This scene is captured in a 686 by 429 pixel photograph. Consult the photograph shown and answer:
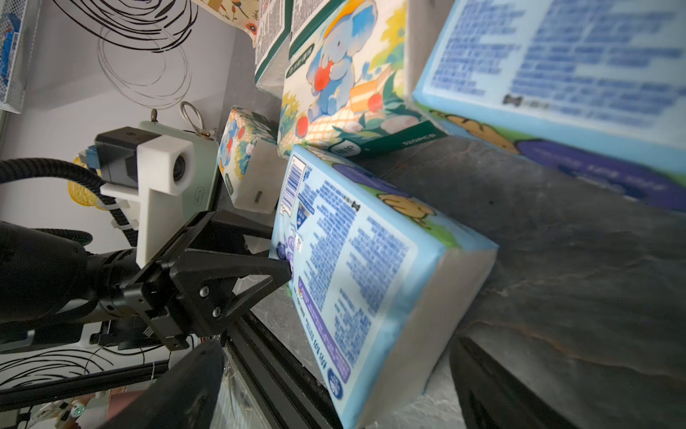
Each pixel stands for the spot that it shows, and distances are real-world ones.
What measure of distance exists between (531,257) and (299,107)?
17.4 cm

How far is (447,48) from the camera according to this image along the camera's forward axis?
9.9 centimetres

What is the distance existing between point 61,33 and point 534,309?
91.6 centimetres

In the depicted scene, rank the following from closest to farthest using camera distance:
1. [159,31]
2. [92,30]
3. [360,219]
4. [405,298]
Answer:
[405,298] → [360,219] → [92,30] → [159,31]

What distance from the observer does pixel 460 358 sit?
0.292 ft

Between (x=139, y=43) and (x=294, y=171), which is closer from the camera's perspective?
(x=294, y=171)

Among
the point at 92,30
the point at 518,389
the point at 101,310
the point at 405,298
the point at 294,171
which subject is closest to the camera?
the point at 518,389

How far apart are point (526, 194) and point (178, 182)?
0.217 metres

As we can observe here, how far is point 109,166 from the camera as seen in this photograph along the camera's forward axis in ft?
0.500

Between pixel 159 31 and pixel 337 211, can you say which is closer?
pixel 337 211

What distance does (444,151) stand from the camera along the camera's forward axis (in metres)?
0.156

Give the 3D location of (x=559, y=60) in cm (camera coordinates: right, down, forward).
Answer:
(6.5, -4.1, 6.9)

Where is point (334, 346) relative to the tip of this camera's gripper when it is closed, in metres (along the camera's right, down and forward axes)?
(-0.001, 0.011, 0.024)

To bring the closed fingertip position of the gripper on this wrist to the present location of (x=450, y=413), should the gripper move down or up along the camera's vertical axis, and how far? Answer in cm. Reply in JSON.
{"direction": "down", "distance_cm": 5.0}

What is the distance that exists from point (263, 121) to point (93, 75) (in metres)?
0.536

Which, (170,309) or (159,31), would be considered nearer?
(170,309)

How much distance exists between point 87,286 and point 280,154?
0.180m

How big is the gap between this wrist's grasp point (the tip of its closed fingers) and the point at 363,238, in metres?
0.044

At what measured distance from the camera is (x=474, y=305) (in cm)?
12.9

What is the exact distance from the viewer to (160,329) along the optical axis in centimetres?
17.2

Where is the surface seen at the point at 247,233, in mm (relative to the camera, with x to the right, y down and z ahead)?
(-81, 17, 218)

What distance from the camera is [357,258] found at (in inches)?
4.29

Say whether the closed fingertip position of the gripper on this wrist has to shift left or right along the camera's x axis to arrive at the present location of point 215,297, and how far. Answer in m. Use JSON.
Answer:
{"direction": "left", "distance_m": 0.093}

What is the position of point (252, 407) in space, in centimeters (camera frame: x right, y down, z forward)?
(-9.8, 21.3, 28.3)

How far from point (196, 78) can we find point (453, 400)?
33.92 inches

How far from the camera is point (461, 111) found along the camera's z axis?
0.313 feet

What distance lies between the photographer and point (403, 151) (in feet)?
0.594
